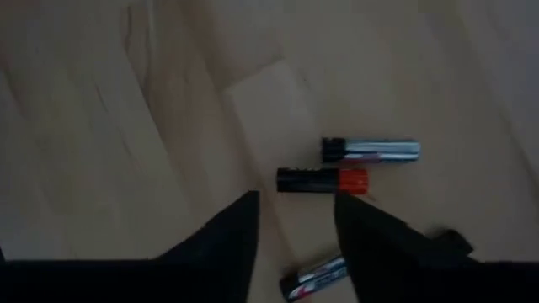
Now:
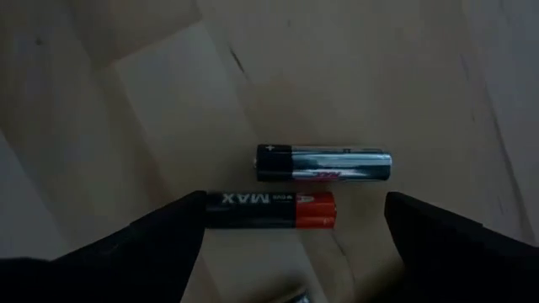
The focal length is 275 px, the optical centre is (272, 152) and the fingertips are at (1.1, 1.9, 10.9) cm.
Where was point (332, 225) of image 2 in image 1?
[365, 191]
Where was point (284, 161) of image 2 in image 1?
[340, 148]
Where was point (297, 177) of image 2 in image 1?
[348, 158]
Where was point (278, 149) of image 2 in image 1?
[336, 140]
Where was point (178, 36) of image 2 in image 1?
[268, 70]
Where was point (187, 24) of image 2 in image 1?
[274, 63]
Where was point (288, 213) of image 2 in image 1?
[335, 182]
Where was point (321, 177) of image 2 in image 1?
[365, 158]
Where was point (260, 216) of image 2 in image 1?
[318, 184]
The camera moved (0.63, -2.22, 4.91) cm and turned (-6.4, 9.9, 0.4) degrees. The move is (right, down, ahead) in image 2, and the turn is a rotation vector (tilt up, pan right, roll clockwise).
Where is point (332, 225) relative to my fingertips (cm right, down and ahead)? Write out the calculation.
Same point in image 1: (365, 191)
Lens distortion: small
Without the rotation = (365, 191) rotated by (6.4, -9.9, -0.4) degrees = (314, 159)
Parallax in y = 159 − 225 = -66 px
Pixels from centre = 159 − 152 = 7 px
Depth = (focal length × move down − pixels from centre × move ahead) ÷ parallax = (275 × (-2.22) − 7 × 4.91) ÷ (-66) = (-610.5 − 34.37) ÷ (-66) = -644.87 ÷ (-66) = 9.8 cm
Right of the camera = (x − centre x) × depth ÷ focal length = (332 − 272) × 9.8 ÷ 275 = 2.1 cm
Down from the camera = (y − centre y) × depth ÷ focal length = (225 − 152) × 9.8 ÷ 275 = 2.6 cm
From the fingertips = (right, down, depth) − fingertips = (2.1, 2.6, 9.8) − (1.1, 1.9, 10.9) = (1.0, 0.7, -1.1) cm
Between the fingers? yes
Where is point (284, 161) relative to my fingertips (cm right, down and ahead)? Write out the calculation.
Same point in image 1: (340, 148)
Lens distortion: small
Without the rotation = (340, 148) rotated by (6.4, -9.9, -0.4) degrees = (291, 117)
Parallax in y = 117 − 161 = -44 px
Pixels from centre = 117 − 152 = -35 px
Depth = (focal length × move down − pixels from centre × move ahead) ÷ parallax = (275 × (-2.22) − (-35) × 4.91) ÷ (-44) = (-610.5 − (-171.85)) ÷ (-44) = -438.65 ÷ (-44) = 10.0 cm
Right of the camera = (x − centre x) × depth ÷ focal length = (284 − 272) × 10.0 ÷ 275 = 0.4 cm
Down from the camera = (y − centre y) × depth ÷ focal length = (161 − 152) × 10.0 ÷ 275 = 0.3 cm
From the fingertips = (right, down, depth) − fingertips = (0.4, 0.3, 10.0) − (1.1, 1.9, 10.9) = (-0.7, -1.6, -0.9) cm
Between the fingers? maybe
